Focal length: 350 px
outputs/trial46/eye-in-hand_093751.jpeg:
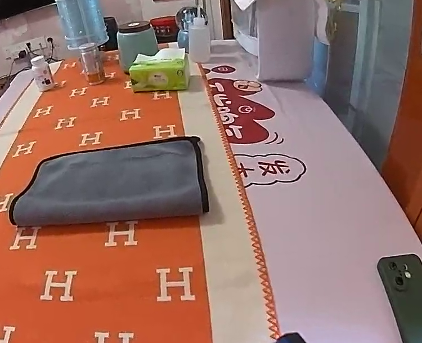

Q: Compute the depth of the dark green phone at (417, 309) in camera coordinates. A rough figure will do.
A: 34 cm
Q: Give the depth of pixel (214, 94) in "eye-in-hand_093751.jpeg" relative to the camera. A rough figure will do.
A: 79 cm
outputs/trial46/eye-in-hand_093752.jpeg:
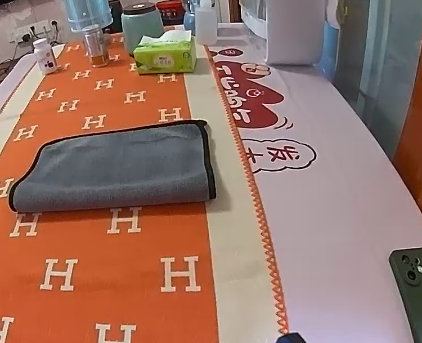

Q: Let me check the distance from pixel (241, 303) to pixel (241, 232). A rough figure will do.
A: 10 cm
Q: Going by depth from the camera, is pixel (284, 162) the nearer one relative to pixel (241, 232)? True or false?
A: false
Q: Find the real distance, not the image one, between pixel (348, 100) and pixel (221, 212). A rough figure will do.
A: 63 cm
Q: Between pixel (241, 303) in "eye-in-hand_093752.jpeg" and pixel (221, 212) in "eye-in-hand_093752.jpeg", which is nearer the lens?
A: pixel (241, 303) in "eye-in-hand_093752.jpeg"
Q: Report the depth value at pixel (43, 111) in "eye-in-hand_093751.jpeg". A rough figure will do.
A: 79 cm
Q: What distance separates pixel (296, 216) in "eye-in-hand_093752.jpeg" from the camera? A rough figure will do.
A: 44 cm
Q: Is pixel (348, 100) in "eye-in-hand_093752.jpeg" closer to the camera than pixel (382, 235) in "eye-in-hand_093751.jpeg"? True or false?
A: false
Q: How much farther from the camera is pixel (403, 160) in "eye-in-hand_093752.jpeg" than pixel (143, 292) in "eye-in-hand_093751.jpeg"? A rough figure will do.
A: 17 cm
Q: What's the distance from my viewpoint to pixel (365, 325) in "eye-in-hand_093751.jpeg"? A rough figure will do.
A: 34 cm
